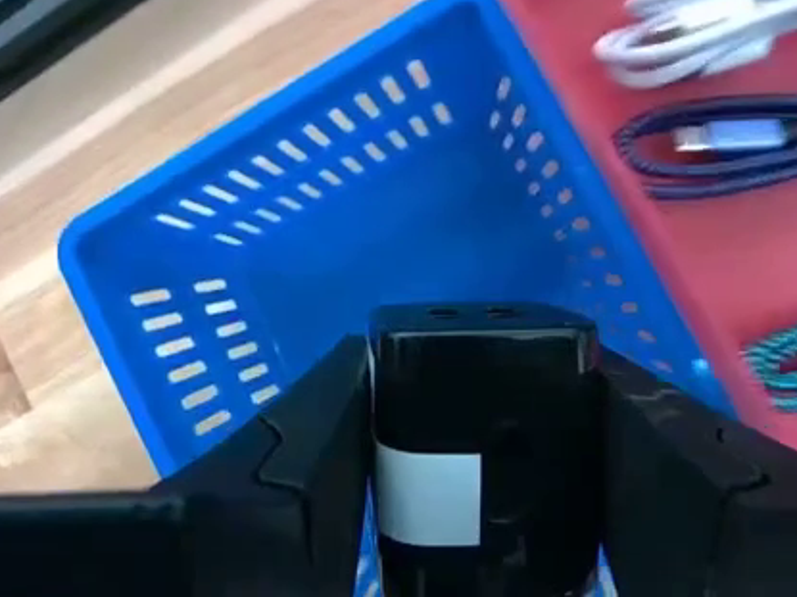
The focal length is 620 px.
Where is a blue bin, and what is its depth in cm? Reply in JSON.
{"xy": [239, 281], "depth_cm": 20.1}
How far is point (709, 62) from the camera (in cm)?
17.4
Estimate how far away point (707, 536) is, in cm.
6.0
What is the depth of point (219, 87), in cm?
20.7
